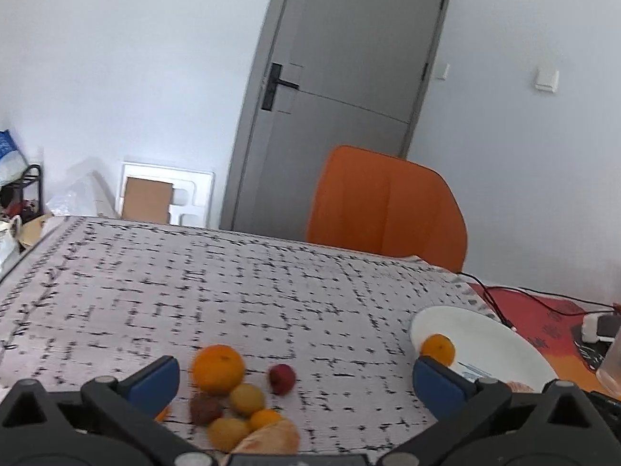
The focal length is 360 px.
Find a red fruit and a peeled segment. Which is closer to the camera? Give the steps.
Red fruit: pixel (281, 378), depth ~ 27.9 cm
Peeled segment: pixel (273, 439), depth ~ 21.0 cm
Compare the depths: 21.0 < 27.9
Closer to the camera: peeled segment
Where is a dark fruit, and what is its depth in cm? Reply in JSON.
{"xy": [205, 409], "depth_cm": 23.0}
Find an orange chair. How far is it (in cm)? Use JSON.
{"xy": [387, 209], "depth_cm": 89.2}
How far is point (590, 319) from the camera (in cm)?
53.4
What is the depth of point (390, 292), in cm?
49.7
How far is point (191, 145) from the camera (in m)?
1.569
